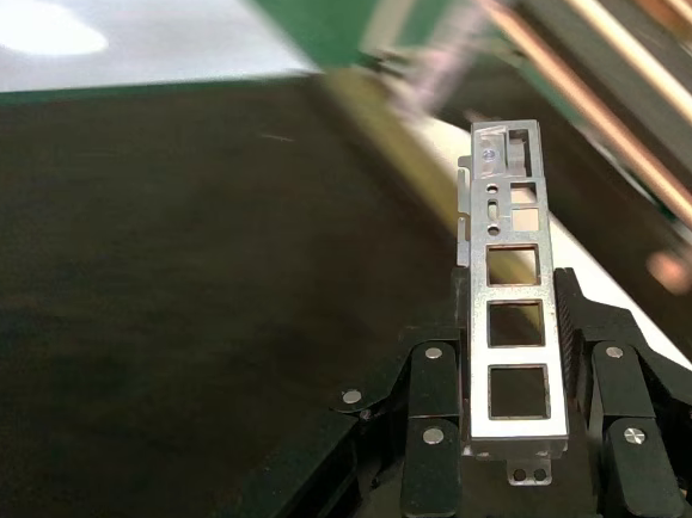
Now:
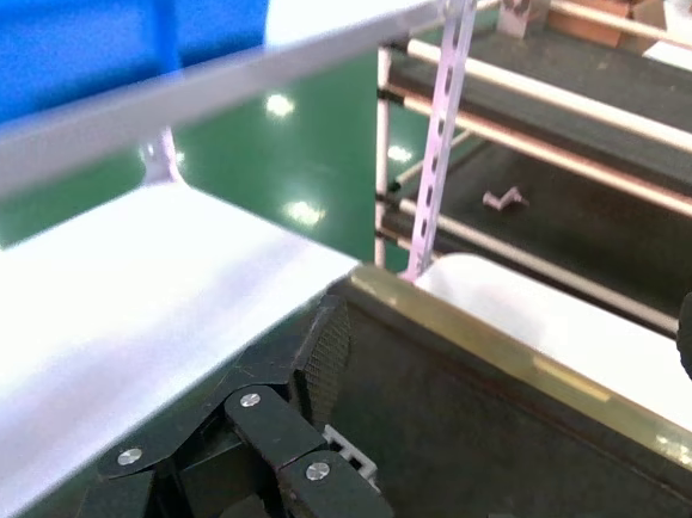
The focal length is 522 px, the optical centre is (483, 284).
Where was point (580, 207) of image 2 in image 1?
[563, 170]
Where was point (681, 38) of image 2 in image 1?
out of view
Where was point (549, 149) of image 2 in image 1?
[575, 84]
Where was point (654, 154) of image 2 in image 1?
[677, 136]
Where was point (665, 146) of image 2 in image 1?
[689, 133]
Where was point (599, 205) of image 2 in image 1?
[580, 178]
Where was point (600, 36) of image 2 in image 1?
[654, 8]
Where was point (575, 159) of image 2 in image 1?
[597, 106]
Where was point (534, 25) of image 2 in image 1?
out of view
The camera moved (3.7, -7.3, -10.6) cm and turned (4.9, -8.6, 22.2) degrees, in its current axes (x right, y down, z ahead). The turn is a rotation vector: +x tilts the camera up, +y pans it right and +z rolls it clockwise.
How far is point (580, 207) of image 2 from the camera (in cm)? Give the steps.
Same point in image 1: (563, 170)
Lens distortion: small
Corrected for the turn = (563, 170) rotated by (-4.9, 8.6, -22.2) degrees = (600, 176)
Disparity in y = 176 - 207 = -31 px
Pixels from centre = 176 - 284 = -108 px
Depth = (focal length * move down - pixels from centre * move ahead) / disparity = (522 * (-7.3) - (-108) * (-10.6)) / (-31) = (-3810.6 - 1144.8) / (-31) = -4955.4 / (-31) = 159.9 cm
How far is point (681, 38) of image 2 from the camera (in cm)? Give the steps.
Same point in image 1: out of view, so can't triangulate
Estimated depth ~ 154.0 cm
